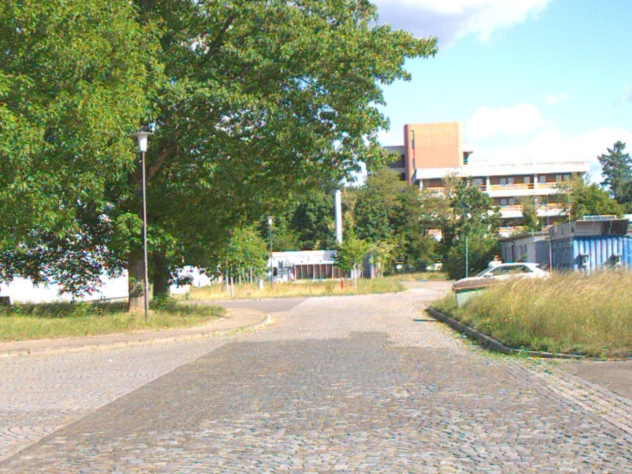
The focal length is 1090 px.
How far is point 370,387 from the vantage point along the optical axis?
47.0ft

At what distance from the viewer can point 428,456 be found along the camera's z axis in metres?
8.79

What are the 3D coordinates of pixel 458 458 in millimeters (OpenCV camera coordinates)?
(1138, 1698, 8793)

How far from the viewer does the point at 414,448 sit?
9.36 metres

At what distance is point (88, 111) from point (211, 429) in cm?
1447

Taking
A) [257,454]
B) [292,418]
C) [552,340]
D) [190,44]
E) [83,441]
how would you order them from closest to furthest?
[257,454], [83,441], [292,418], [552,340], [190,44]

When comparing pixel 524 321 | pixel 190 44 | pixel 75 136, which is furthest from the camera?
pixel 190 44

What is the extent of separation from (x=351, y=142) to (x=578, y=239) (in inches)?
779

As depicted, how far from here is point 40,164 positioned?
956 inches

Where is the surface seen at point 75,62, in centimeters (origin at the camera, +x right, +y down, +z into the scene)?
(-497, -344, 2231)

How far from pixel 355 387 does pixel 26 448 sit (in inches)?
218

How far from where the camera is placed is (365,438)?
9.84 metres

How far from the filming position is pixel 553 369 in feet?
55.2

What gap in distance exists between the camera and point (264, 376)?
16.0 meters

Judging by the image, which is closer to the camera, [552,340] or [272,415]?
[272,415]

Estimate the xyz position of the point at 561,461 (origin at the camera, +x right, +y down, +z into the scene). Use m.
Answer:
(1.92, 1.68, 8.66)

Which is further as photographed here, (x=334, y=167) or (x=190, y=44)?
(x=190, y=44)

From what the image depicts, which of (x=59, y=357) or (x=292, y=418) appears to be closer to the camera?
(x=292, y=418)

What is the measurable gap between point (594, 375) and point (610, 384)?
1.31m

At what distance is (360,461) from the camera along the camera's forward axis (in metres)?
8.60

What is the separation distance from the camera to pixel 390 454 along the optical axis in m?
8.91

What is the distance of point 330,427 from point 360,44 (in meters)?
23.6

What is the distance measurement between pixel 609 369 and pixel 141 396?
22.4 feet
